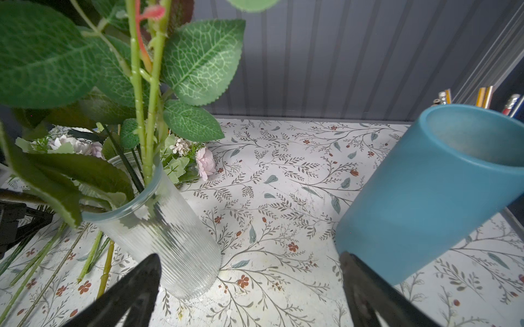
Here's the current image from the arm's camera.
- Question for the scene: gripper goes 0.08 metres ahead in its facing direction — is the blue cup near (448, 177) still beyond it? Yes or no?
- no
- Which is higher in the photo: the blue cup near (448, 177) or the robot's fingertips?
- the blue cup near (448, 177)
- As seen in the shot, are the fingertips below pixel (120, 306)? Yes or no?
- no
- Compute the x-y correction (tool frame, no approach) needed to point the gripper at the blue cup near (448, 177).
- right: 0.135 metres, then up: 0.021 metres
